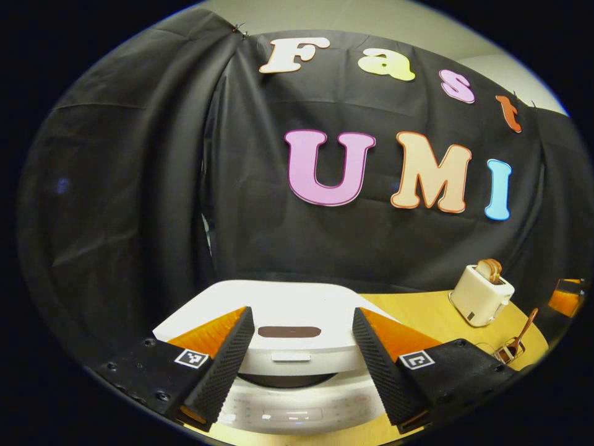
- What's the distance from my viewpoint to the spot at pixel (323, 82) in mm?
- ~549 millimetres.
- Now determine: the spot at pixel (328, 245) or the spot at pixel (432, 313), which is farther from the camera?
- The spot at pixel (328, 245).
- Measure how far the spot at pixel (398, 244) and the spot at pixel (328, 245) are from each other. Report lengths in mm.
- ~255 millimetres.
